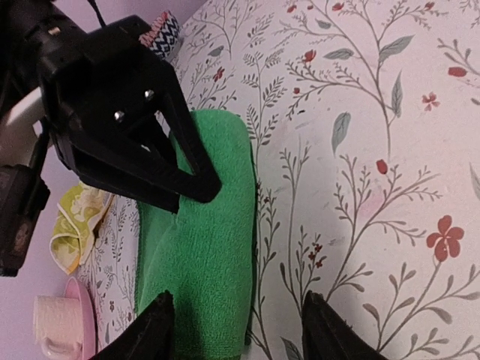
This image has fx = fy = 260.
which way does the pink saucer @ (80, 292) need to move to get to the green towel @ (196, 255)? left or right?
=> Right
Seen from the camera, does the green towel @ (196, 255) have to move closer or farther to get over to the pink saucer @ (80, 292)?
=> Farther
